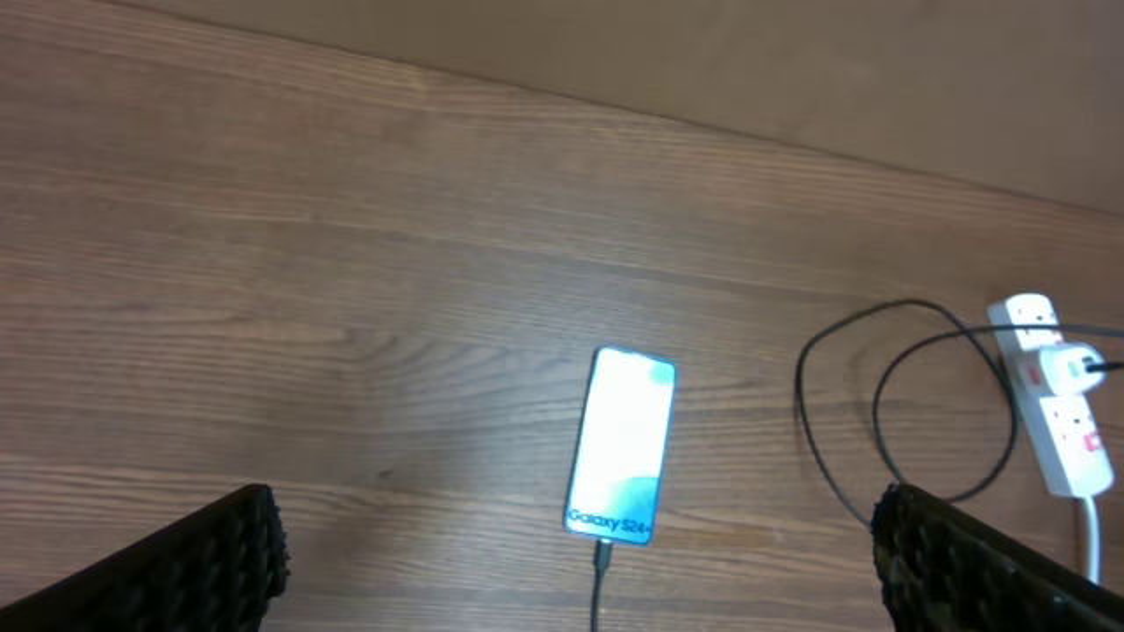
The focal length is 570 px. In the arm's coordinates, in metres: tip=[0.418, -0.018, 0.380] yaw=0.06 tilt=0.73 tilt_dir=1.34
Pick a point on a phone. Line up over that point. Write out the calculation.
Phone: at (626, 420)
Spot straight below the gripper: (443, 466)
Error right in the image ≈ 0.153 m
Error up in the image ≈ 0.039 m
Image right, in the arm's axes = (cos(yaw), sin(yaw)) = (cos(0.06), sin(0.06)) = (0.998, 0.060)
Image up, in the arm's axes = (-sin(yaw), cos(yaw)) = (-0.060, 0.998)
Move = error right × image right + error up × image up = 0.153 × (0.998, 0.060) + 0.039 × (-0.060, 0.998) = (0.150, 0.048) m
Goal = tip + move = (0.418, -0.018) + (0.150, 0.048) = (0.568, 0.030) m
Length of the move = √(0.150² + 0.048²) = 0.157 m
Already lined up (within 0.02 m)? 0.157 ≥ 0.02, so no
